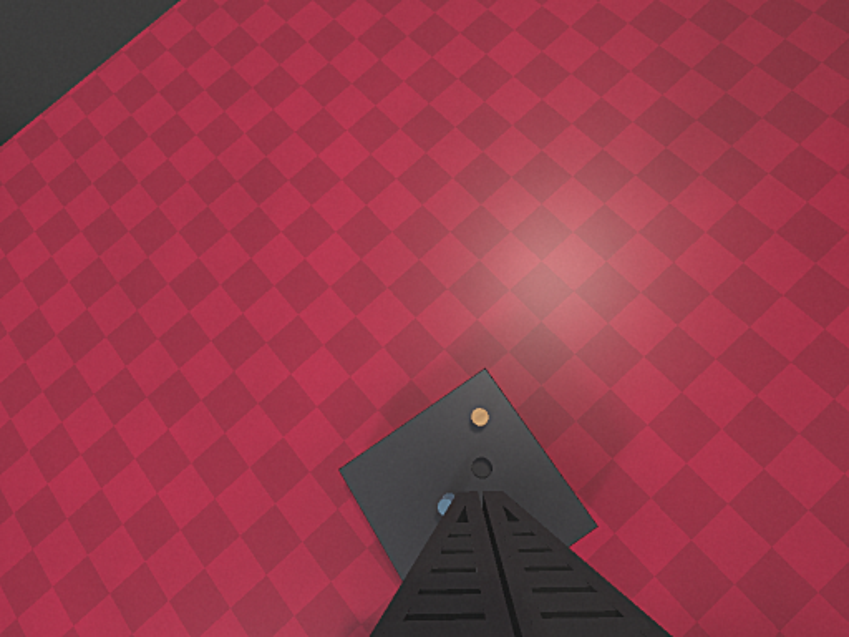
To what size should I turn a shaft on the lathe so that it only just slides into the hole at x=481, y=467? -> Approximately 0.8 cm
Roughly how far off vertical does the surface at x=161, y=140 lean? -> Approximately 90 deg
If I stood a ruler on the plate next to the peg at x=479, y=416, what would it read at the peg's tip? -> Approximately 0.8 cm
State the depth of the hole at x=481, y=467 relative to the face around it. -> Approximately 0.5 cm
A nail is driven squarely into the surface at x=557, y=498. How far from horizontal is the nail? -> Approximately 90 deg
